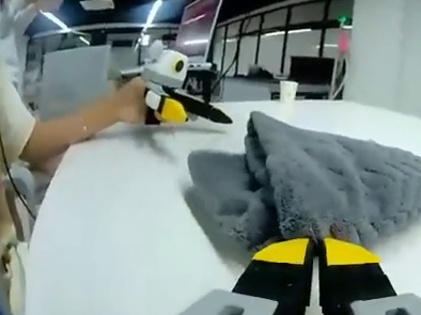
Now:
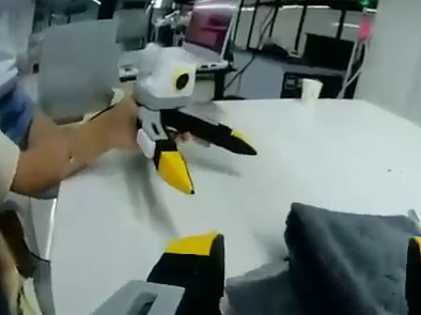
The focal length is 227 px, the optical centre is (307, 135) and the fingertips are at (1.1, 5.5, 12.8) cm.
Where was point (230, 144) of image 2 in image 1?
[212, 115]
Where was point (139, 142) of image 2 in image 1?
[147, 100]
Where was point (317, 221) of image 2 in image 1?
[273, 125]
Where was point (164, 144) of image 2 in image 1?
[167, 96]
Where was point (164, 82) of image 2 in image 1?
[166, 64]
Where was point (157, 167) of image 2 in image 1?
[161, 112]
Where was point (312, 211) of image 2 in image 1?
[269, 120]
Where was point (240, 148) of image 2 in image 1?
[220, 118]
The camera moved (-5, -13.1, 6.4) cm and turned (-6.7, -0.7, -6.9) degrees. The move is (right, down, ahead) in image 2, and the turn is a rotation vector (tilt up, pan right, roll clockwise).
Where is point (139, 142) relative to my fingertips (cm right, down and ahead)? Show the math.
In image 1: (147, 100)
Lens distortion: too large to triangulate
Depth by eye ≈ 21.8 cm
Right of the camera ≈ -20.3 cm
Down from the camera ≈ 0.9 cm
From the fingertips = (right, down, depth) − fingertips = (-20.3, 0.9, 21.8) − (1.1, 5.5, 12.8) = (-21.4, -4.6, 9.0) cm
Between the fingers? no
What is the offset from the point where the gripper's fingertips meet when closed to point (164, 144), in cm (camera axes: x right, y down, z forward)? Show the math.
In image 1: (167, 96)
Lens distortion: too large to triangulate
Depth by eye ≈ 20.9 cm
Right of the camera ≈ -15.5 cm
Down from the camera ≈ 1.0 cm
From the fingertips = (right, down, depth) − fingertips = (-15.5, 1.0, 20.9) − (1.1, 5.5, 12.8) = (-16.6, -4.5, 8.1) cm
Between the fingers? no
